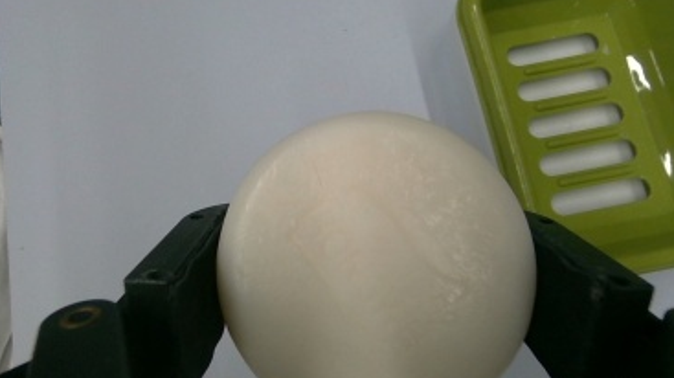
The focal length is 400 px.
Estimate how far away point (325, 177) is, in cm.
7.5
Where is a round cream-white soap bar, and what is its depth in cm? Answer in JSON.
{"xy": [377, 265], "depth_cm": 7.2}
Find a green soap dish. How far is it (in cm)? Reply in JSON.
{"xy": [592, 48], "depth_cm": 17.8}
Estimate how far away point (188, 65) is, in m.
0.19
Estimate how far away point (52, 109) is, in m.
0.19
